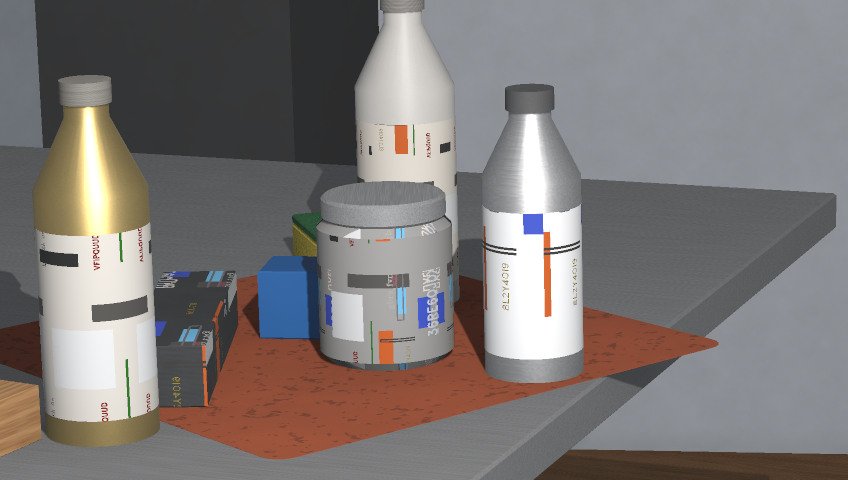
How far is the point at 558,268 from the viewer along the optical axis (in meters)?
1.692

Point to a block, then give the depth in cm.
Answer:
(289, 298), 181.5 cm

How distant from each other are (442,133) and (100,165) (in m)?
0.358

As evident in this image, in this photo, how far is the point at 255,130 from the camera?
3.037 meters

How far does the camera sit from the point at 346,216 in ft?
5.652

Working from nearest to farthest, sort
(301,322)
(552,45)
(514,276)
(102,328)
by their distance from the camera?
(102,328) → (514,276) → (301,322) → (552,45)

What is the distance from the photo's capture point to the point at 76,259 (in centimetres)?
157.4

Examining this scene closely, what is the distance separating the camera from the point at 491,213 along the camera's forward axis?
169.3cm

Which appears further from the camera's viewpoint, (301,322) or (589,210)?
(589,210)

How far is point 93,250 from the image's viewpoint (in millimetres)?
1573

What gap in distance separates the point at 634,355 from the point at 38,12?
1.499 m

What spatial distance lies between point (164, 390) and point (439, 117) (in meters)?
0.310

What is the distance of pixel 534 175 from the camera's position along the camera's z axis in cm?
167.8

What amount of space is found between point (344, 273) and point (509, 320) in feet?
0.358

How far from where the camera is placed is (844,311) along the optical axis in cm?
407.4

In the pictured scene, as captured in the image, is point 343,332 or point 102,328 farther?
point 343,332

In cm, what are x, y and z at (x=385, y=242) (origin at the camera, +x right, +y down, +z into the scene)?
(-2.4, 0.2, 171.6)

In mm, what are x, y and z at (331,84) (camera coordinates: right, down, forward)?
(-103, -173, 3102)
